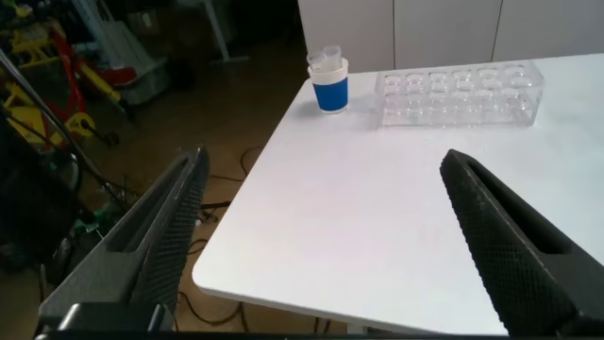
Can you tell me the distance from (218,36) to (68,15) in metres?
1.50

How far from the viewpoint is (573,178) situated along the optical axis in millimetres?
375

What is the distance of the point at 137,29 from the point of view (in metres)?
3.18

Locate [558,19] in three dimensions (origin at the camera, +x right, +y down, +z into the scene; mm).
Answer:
(887, -508, 1026)

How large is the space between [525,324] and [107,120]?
11.496ft

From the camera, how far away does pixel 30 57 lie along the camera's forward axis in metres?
2.43

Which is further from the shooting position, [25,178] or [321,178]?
[25,178]

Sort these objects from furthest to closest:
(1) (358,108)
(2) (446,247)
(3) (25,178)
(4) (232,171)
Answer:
(4) (232,171) → (3) (25,178) → (1) (358,108) → (2) (446,247)

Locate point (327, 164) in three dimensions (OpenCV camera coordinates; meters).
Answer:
(0.050, -0.007, 0.499)

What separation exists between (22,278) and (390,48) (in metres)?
2.10

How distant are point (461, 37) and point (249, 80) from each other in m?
2.03

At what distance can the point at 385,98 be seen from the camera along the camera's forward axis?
51.4 centimetres

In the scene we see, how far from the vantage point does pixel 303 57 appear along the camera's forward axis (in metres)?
3.08

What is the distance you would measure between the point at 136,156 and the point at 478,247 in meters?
2.55

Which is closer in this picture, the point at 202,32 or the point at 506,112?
the point at 506,112

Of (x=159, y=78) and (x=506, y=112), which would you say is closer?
(x=506, y=112)

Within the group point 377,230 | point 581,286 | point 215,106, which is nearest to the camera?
point 581,286

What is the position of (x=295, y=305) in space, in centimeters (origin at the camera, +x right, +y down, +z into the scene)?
(-0.1, 14.8, 33.0)

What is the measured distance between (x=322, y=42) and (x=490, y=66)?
899mm

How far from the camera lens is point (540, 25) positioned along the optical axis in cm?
107.8

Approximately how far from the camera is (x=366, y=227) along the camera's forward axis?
1.269 ft

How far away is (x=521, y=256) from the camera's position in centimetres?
7.5

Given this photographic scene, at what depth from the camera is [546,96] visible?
0.51 metres
